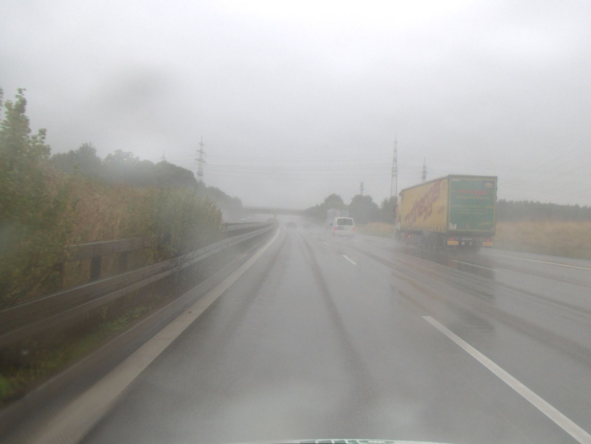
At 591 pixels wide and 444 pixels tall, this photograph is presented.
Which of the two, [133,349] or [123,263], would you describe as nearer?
[133,349]

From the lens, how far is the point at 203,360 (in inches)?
258

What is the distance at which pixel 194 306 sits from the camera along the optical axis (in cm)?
1099

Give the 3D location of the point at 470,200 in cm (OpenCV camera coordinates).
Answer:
(875, -103, 2955)

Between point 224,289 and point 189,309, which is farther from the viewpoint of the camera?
point 224,289

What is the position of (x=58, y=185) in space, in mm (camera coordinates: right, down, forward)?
(-1886, -280, 4815)

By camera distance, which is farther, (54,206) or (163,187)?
(163,187)

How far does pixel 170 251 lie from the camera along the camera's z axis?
11.3m

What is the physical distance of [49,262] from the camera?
187 inches

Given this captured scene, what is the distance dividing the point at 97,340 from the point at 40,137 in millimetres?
2397

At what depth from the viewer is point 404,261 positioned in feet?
98.0

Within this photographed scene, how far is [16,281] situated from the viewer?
4949 mm

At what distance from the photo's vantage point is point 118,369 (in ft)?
20.5

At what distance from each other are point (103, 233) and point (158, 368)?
4.04m

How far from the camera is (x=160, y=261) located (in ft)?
35.6

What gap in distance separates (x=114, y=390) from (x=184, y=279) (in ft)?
24.8

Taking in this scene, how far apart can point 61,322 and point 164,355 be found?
150 centimetres

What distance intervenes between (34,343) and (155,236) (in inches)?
203

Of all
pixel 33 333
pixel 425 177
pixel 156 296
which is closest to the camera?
pixel 33 333

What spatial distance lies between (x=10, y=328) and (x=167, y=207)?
665cm

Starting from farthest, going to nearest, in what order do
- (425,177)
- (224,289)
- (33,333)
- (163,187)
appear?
(425,177) > (224,289) > (163,187) > (33,333)

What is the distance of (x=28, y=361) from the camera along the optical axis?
219 inches

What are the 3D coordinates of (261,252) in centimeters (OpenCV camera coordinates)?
(-156, 133, 2756)
